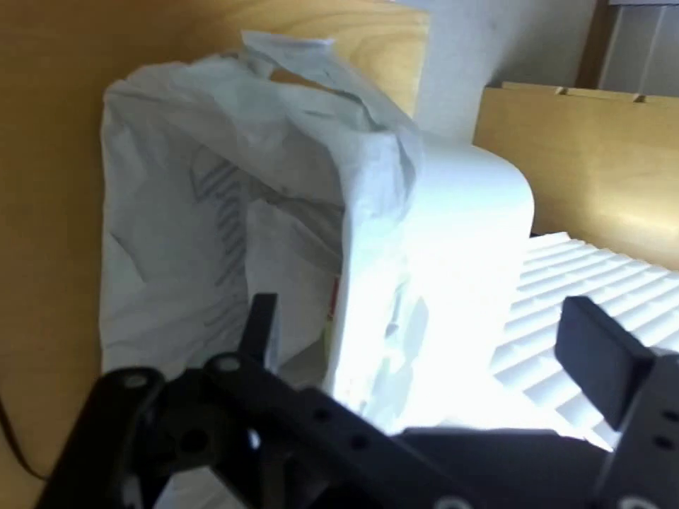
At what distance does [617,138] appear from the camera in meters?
1.508

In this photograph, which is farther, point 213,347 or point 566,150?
point 566,150

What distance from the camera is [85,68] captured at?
310 millimetres

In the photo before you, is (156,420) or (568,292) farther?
(568,292)

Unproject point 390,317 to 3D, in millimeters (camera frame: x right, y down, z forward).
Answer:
(24, 31, 252)

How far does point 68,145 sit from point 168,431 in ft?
0.884

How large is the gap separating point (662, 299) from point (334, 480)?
1.196m

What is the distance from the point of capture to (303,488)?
0.102 meters

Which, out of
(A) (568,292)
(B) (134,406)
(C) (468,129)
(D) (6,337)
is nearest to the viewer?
(B) (134,406)

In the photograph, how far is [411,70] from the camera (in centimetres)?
50.0

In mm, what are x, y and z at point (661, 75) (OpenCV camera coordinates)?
(1212, -676, 2011)

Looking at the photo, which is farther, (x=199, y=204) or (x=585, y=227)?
(x=585, y=227)

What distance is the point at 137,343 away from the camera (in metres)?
0.390

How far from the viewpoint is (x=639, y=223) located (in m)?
1.485

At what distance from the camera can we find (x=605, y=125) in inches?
60.41

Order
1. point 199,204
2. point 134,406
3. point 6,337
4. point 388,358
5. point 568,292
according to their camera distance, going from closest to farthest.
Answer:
point 134,406 → point 388,358 → point 6,337 → point 199,204 → point 568,292

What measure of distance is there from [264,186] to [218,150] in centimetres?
7.5

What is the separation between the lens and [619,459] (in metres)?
0.079

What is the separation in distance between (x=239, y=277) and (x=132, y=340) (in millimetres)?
96

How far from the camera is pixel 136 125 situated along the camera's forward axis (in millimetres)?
331

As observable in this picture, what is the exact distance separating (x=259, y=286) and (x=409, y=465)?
1.163ft

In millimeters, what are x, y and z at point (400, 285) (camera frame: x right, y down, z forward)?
(29, 15, 253)

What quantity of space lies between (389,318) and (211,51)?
233 mm
